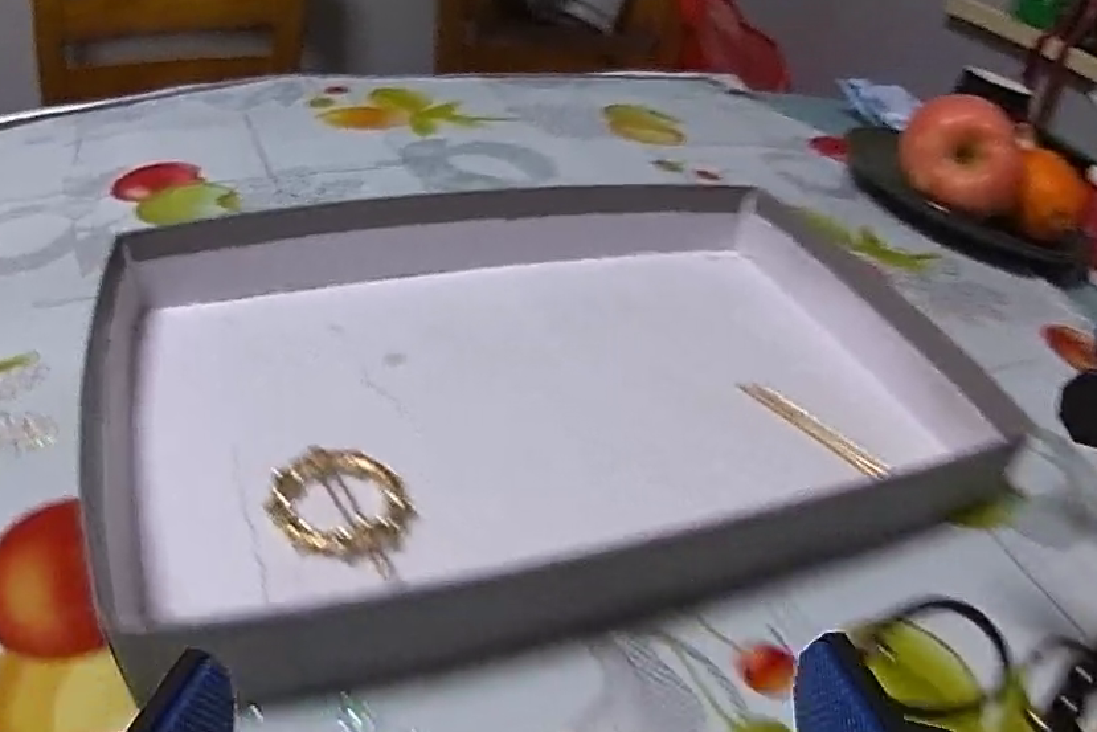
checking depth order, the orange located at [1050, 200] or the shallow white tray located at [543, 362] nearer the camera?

Closer: the shallow white tray

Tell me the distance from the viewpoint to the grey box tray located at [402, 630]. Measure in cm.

The depth is 17.8 centimeters.

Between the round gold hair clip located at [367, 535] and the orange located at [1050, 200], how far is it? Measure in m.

Straight line: 0.508 meters.

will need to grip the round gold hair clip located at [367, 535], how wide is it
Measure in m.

Close to 0.043 meters.

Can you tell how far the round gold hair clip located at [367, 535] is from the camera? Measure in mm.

It's roughly 224 millimeters from the lens.

